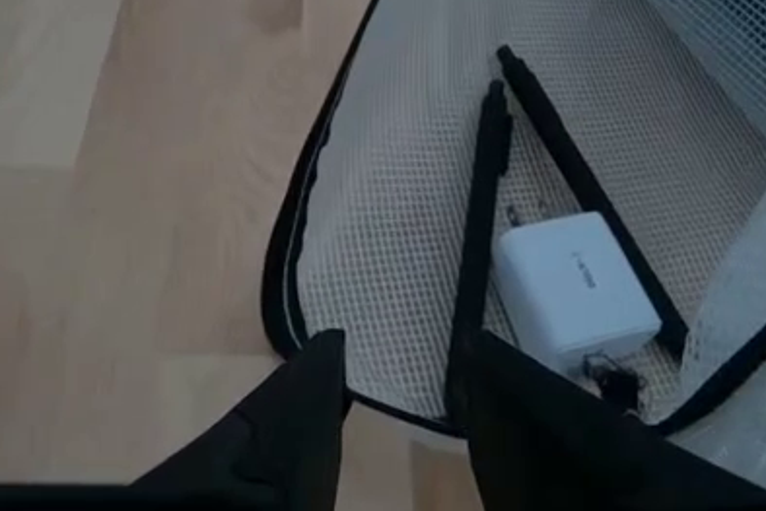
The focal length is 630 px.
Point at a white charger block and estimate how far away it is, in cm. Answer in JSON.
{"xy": [582, 315], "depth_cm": 20.2}
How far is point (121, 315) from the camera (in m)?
0.221
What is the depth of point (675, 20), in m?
0.292
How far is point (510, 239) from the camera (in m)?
0.218
